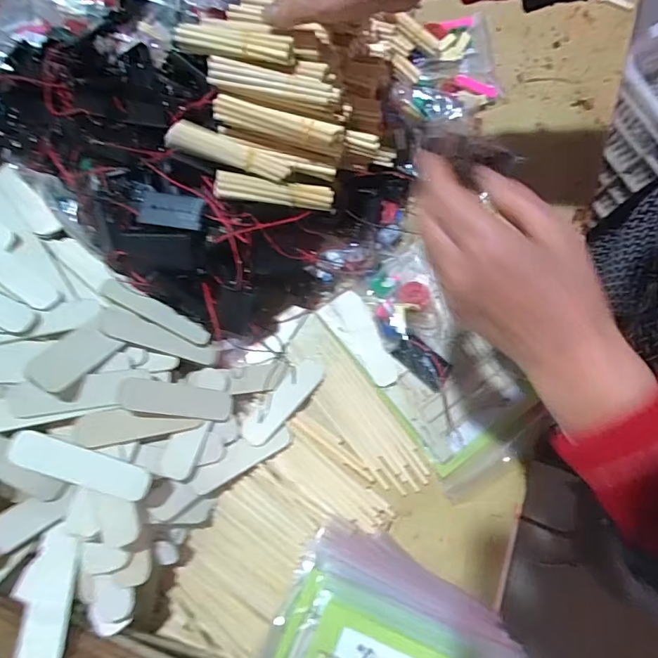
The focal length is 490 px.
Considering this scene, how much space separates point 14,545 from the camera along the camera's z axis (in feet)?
1.239

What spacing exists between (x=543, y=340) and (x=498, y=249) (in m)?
0.057

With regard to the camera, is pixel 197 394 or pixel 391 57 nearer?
pixel 197 394

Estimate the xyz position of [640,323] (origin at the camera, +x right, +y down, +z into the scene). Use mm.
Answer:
(265, -5, 416)

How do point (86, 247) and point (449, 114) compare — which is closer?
point (86, 247)

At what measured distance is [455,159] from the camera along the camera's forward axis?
53.9cm

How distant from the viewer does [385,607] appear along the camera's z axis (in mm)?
382

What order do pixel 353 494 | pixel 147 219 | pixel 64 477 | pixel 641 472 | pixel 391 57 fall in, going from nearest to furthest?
pixel 641 472 < pixel 64 477 < pixel 147 219 < pixel 353 494 < pixel 391 57

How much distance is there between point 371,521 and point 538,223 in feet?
1.057

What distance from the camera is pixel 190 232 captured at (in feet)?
1.396

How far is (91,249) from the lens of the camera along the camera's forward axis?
1.525 ft

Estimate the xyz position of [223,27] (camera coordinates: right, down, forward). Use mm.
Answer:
(-88, -250, 405)

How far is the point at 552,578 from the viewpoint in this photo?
1114mm

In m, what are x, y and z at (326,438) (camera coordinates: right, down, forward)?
(-0.002, 0.109, 0.489)

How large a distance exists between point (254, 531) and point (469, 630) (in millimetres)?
198

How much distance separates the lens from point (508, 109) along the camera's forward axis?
0.569 meters

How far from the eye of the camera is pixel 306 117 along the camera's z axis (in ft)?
1.356

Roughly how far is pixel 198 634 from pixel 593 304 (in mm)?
438

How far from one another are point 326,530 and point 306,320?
0.207 metres

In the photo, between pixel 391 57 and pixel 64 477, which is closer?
pixel 64 477

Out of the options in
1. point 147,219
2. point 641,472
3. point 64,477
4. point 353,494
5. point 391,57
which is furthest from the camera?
point 391,57

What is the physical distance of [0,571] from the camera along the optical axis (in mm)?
370

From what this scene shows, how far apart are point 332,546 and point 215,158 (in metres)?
0.340
